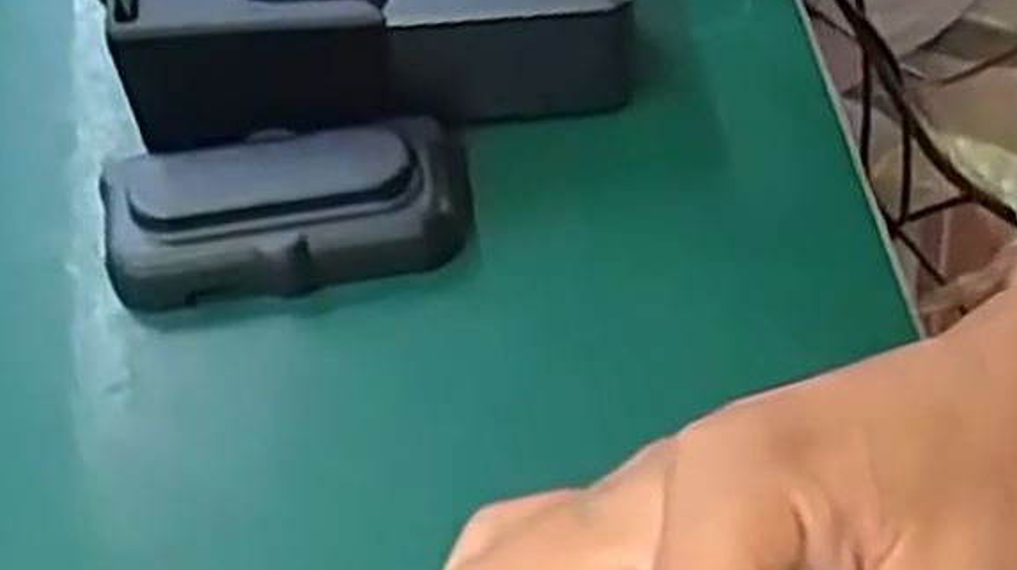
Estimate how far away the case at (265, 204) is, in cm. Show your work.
Endpoints: (104, 239), (471, 193)
True span: about 11.3 cm
Span in the image = sqrt((471 - 104)^2 + (239 - 193)^2) = 370 px
Focal length: about 1400 px
Distance = focal length * true span / span in the image = 1400 * 11.3 / 370 = 42.8 cm
